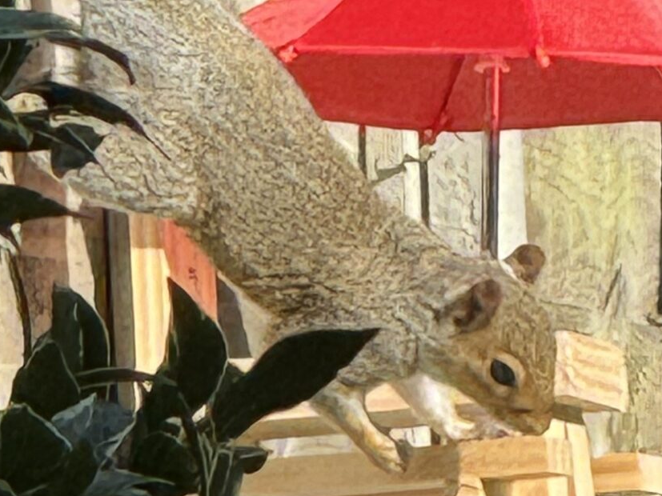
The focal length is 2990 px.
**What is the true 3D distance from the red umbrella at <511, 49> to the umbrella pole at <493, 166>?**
9.6 cm

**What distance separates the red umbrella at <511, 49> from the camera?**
130.4 cm

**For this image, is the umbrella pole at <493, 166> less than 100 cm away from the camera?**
no

